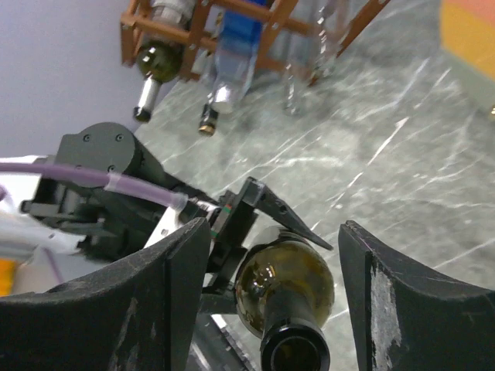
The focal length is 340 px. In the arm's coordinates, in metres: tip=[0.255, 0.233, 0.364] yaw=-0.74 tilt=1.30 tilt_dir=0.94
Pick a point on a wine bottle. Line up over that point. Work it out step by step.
Wine bottle: pixel (285, 280)
Spot straight below the gripper: (386, 294)
Error right in the image ≈ -0.029 m
Error up in the image ≈ -0.013 m (measured in the arm's xy plane; from this camera angle, the point appears above the landing spot)
Image right, in the arm's axes = (cos(yaw), sin(yaw)) = (cos(-0.74), sin(-0.74)) = (0.738, -0.674)
Image up, in the arm's axes = (-sin(yaw), cos(yaw)) = (0.674, 0.738)
Move = error right × image right + error up × image up = -0.029 × (0.738, -0.674) + (-0.013) × (0.674, 0.738) = (-0.030, 0.010) m
Goal = tip + move = (0.255, 0.233) + (-0.030, 0.010) = (0.225, 0.243) m
Length of the move = √((-0.030)² + 0.010²) = 0.032 m
Lined up to begin with (within 0.02 m)? 0.032 ≥ 0.02, so no
